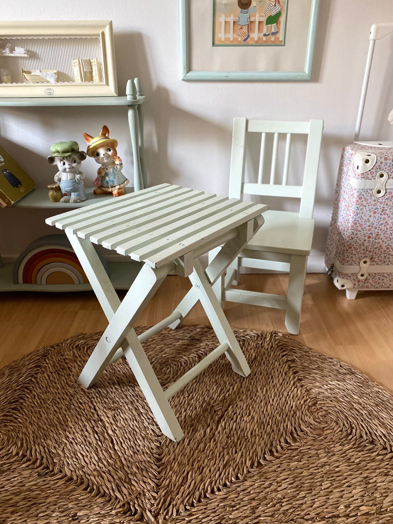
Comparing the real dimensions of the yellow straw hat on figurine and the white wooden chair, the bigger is the white wooden chair.
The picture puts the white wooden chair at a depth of 1.36 meters.
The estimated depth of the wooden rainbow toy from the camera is 1.46 meters.
